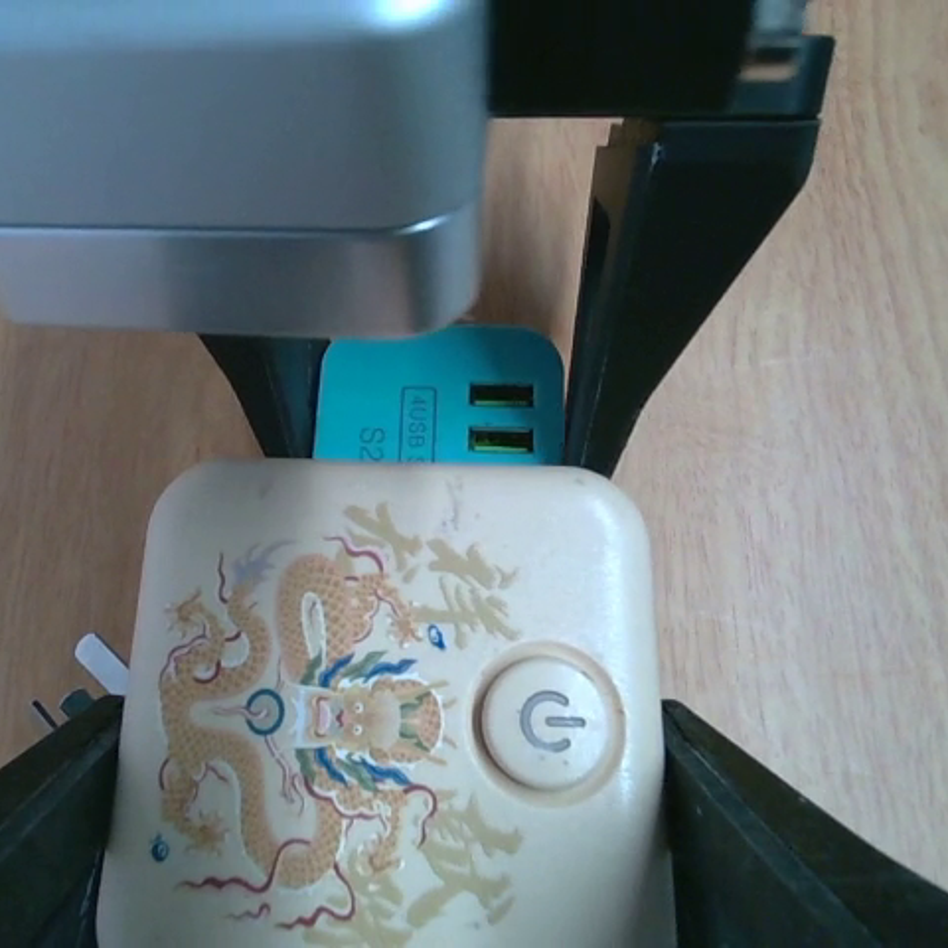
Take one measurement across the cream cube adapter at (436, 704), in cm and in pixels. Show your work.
Physical size ~ 5.5 cm
Edges: (127, 704), (658, 704)
Apparent size = 658 - 127 = 531 px
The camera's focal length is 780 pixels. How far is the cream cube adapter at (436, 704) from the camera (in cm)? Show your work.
Distance = focal length * physical size / apparent size = 780 * 5.5 / 531 = 8.1 cm
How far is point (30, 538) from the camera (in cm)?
18.1
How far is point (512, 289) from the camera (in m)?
0.194
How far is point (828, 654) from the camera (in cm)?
16.3
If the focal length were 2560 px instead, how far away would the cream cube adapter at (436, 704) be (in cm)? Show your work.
Distance = focal length * physical size / apparent size = 2560 * 5.5 / 531 = 26.5 cm
